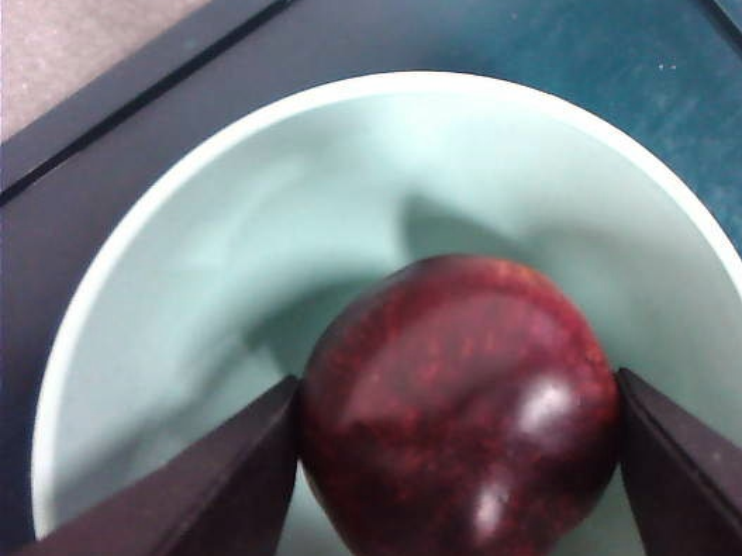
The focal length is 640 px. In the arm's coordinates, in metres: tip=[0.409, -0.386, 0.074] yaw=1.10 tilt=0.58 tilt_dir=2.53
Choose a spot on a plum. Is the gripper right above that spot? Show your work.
Plum: at (458, 448)
Going straight down, the gripper lands at: (466, 391)
Error right in the image ≈ -0.004 m
Error up in the image ≈ -0.008 m
Image right, in the arm's axes = (cos(yaw), sin(yaw)) = (cos(1.10), sin(1.10)) = (0.454, 0.891)
Image up, in the arm's axes = (-sin(yaw), cos(yaw)) = (-0.891, 0.454)
Move = error right × image right + error up × image up = -0.004 × (0.454, 0.891) + (-0.008) × (-0.891, 0.454) = (0.005, -0.007) m
Goal = tip + move = (0.409, -0.386) + (0.005, -0.007) = (0.414, -0.393) m
Distance to move = √(0.005² + (-0.007)²) = 0.009 m
Lined up (within 0.02 m)? 0.009 < 0.02, so yes
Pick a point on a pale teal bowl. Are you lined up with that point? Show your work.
Pale teal bowl: at (423, 83)
Going straight down, the gripper lands at: (466, 391)
Error right in the image ≈ -0.010 m
Error up in the image ≈ 0.052 m
Image right, in the arm's axes = (cos(yaw), sin(yaw)) = (cos(1.10), sin(1.10)) = (0.454, 0.891)
Image up, in the arm's axes = (-sin(yaw), cos(yaw)) = (-0.891, 0.454)
Move = error right × image right + error up × image up = -0.010 × (0.454, 0.891) + 0.052 × (-0.891, 0.454) = (-0.051, 0.015) m
Goal = tip + move = (0.409, -0.386) + (-0.051, 0.015) = (0.358, -0.371) m
Distance to move = √((-0.051)² + 0.015²) = 0.053 m
Lined up (within 0.02 m)? 0.053 ≥ 0.02, so no
